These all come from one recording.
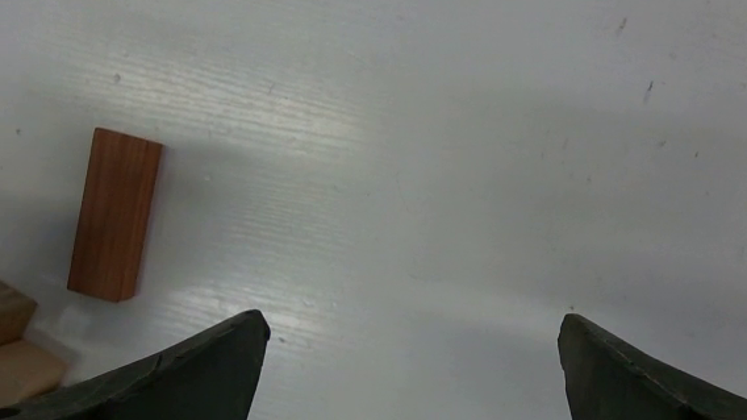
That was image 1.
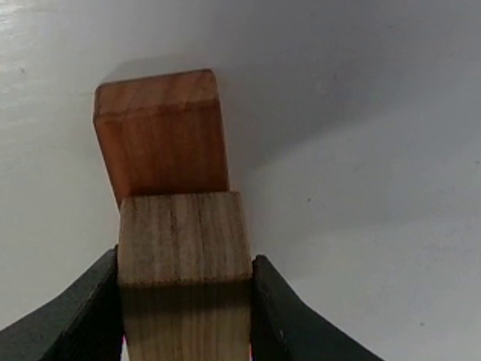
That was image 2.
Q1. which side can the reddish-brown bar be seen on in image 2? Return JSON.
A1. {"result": "left"}

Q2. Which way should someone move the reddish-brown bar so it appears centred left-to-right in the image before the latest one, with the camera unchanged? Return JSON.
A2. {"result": "right"}

